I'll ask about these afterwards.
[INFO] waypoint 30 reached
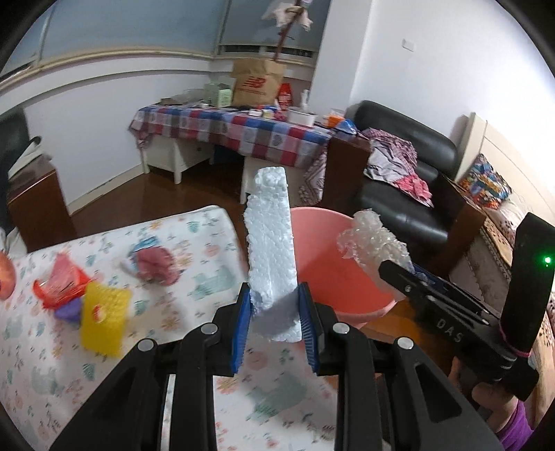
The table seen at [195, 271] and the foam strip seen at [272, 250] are 0.194 meters apart.
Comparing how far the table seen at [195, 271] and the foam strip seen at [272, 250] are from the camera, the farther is the table.
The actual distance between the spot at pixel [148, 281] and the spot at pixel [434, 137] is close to 1.620 meters.
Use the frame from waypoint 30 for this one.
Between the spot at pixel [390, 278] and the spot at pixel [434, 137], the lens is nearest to the spot at pixel [390, 278].
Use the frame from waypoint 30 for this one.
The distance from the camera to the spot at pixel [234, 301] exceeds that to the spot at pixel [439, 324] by 0.156 meters.
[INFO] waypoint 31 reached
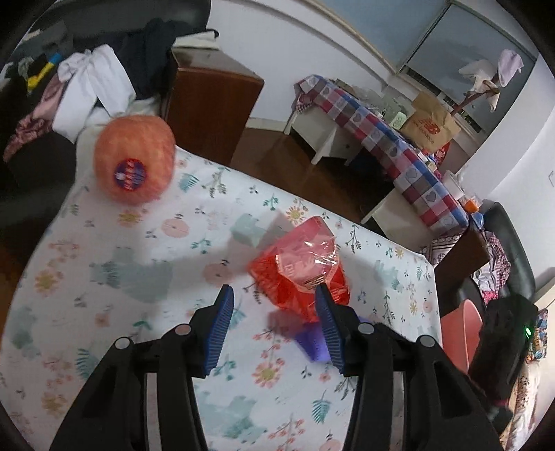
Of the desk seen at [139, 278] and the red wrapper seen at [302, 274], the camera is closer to the desk.
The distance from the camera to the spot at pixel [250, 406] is 0.115 meters.
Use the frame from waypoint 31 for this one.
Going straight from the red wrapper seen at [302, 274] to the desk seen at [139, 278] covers 0.132 meters.
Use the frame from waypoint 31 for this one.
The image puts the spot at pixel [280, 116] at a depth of 1.385 meters.
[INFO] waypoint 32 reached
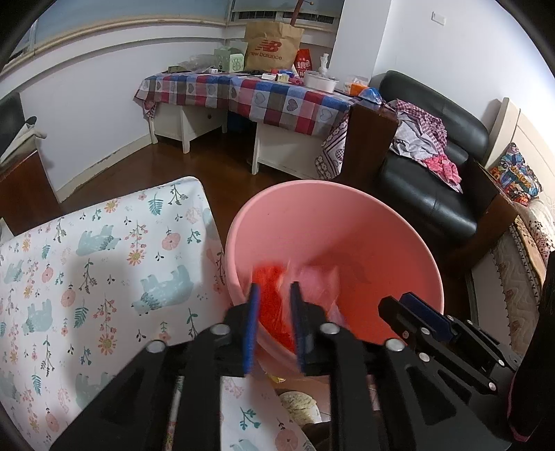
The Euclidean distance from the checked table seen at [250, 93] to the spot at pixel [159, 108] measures 0.742 meters.
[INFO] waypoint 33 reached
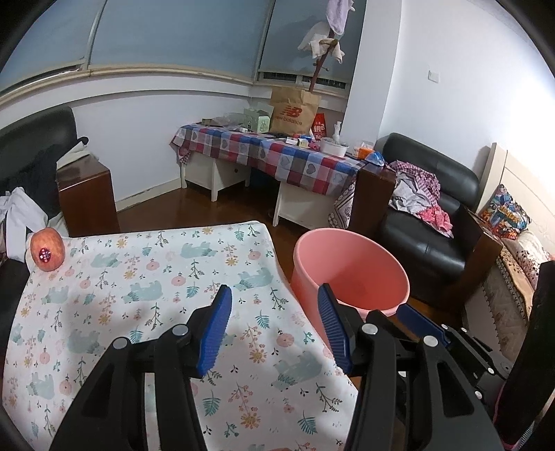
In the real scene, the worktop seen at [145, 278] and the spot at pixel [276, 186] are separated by 1.690 meters, point to point.
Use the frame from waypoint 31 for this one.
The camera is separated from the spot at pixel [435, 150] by 1.037 meters.
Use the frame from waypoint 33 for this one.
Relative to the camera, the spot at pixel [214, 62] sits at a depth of 1.225 meters.
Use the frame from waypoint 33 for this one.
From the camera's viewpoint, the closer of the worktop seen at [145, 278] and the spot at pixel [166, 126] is the worktop seen at [145, 278].
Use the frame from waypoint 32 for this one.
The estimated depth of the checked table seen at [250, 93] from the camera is 0.795 meters.
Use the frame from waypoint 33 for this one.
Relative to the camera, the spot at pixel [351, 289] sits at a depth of 0.479 meters.
